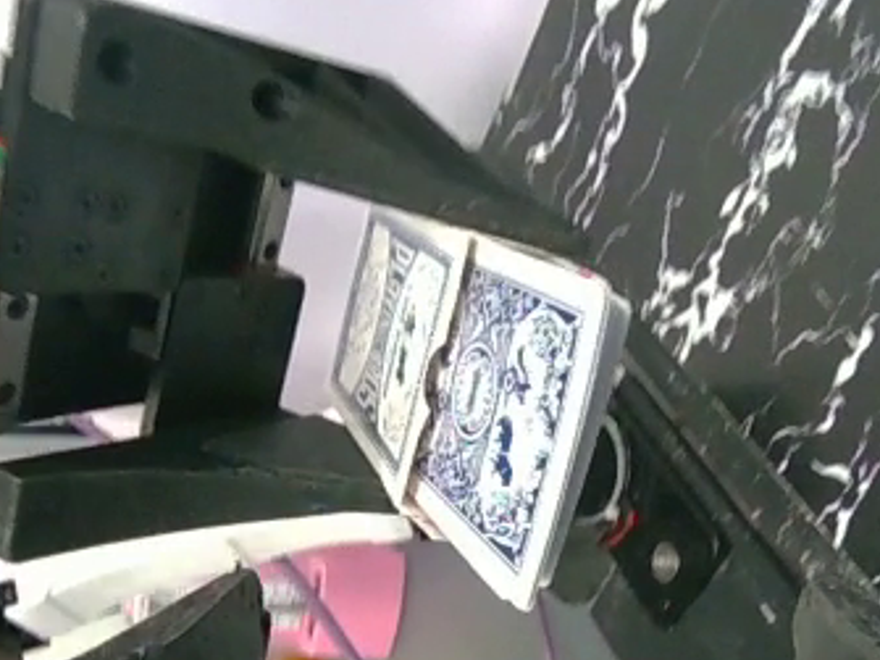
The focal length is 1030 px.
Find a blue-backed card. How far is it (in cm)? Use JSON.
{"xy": [524, 382], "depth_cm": 20.5}
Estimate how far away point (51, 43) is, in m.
0.19
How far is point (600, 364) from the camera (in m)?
0.19
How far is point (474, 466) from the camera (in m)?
0.22
